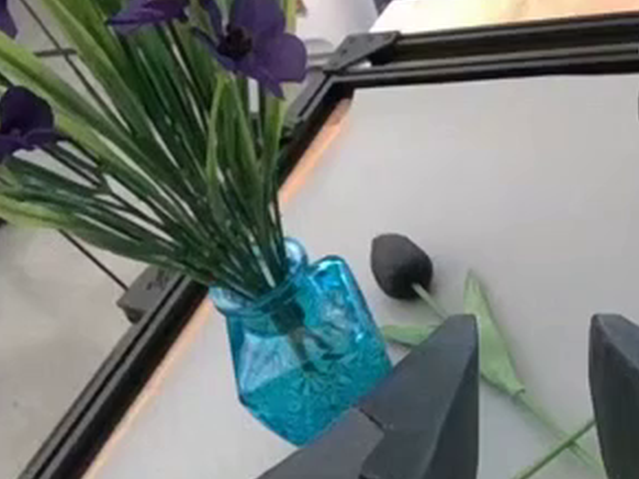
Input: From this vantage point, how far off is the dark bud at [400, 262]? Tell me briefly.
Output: It's about 17.2 in away.
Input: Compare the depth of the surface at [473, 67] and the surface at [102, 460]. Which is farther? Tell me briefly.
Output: Looks like the surface at [473, 67].
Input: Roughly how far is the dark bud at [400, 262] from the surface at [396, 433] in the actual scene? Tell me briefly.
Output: It's about 14.7 in.
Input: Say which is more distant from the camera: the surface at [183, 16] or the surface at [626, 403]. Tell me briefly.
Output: My answer is the surface at [183, 16].
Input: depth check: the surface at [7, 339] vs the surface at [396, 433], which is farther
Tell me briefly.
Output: The surface at [7, 339] is more distant.
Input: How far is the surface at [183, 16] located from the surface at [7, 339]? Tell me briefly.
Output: Straight line: 87.5 in.
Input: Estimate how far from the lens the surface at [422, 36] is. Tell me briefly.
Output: It's about 26.0 in away.
